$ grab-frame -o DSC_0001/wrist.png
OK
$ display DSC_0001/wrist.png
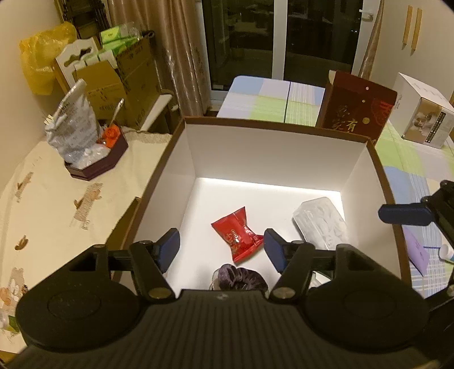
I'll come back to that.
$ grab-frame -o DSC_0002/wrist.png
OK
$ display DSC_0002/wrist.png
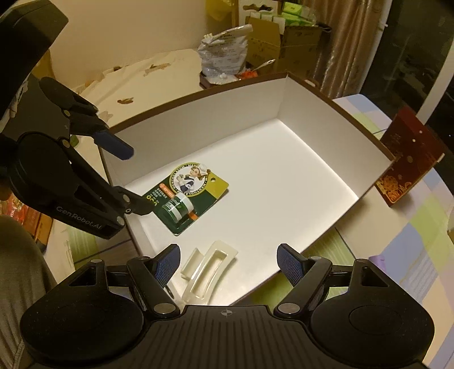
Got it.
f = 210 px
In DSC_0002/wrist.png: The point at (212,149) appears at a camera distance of 0.356 meters.
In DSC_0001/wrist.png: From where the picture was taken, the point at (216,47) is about 1.496 meters away.
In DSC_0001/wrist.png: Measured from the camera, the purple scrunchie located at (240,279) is 0.206 meters away.
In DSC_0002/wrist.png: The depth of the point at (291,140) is 0.375 meters.
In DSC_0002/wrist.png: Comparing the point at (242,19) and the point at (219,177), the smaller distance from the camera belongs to the point at (219,177).
